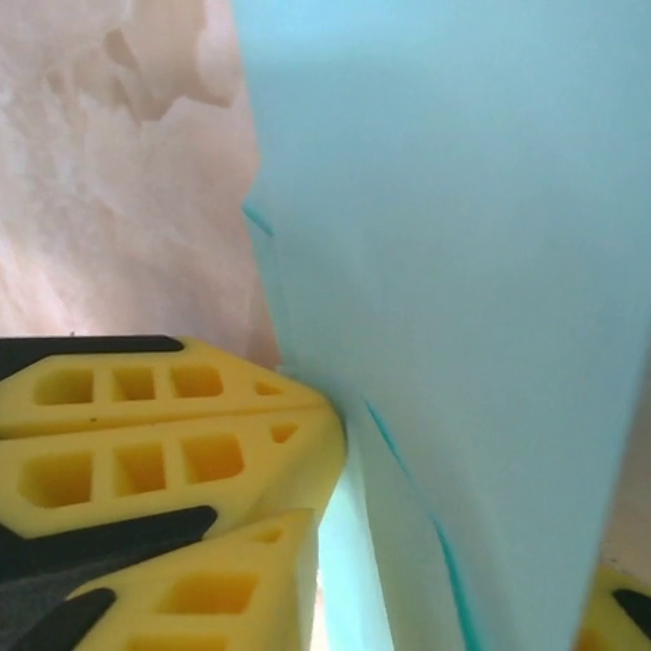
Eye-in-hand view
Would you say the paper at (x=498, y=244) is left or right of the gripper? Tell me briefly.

I'm going with right.

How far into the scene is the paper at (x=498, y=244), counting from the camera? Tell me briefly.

7.6cm or so.

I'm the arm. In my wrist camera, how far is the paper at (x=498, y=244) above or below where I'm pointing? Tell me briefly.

About 5.0cm up.

